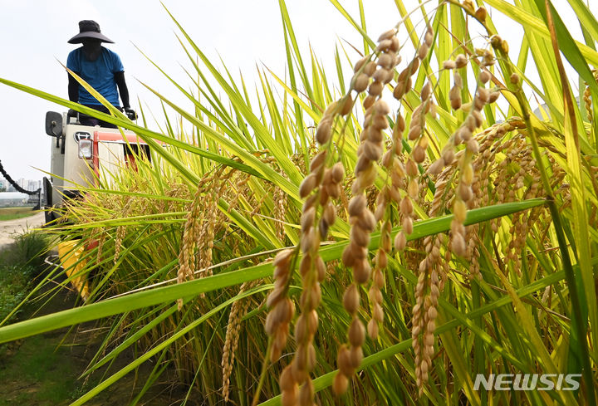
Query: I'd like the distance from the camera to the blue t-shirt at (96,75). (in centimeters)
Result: 405.3 cm
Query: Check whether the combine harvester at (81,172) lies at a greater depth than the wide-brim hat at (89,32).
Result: no
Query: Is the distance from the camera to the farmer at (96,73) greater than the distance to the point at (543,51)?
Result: yes
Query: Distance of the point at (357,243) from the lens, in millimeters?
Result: 971 mm
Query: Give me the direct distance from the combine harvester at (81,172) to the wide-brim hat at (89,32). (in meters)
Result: 1.321 m
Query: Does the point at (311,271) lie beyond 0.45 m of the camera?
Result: yes
